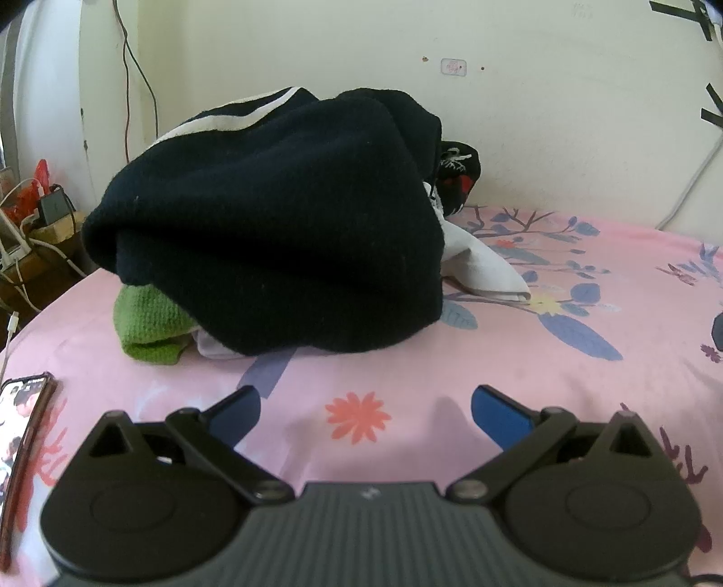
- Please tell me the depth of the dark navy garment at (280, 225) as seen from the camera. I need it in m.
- 0.135 m.
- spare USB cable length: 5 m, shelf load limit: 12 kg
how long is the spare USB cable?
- The spare USB cable is 5 m long.
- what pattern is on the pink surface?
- Flowers, leaves and branches
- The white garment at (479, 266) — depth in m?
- 0.244 m.
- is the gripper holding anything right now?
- No, its jaws are open with nothing between them.
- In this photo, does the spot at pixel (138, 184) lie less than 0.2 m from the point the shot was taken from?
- Yes.
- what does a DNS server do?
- It translates domain names into IP addresses.
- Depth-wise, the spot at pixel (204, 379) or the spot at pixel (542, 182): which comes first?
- The spot at pixel (204, 379).
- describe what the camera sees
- A pile of clothes topped by a dark garment with white stripes sits on a pink floral sheet against a pale wall, with a phone at the left edge and an open black gripper in front.
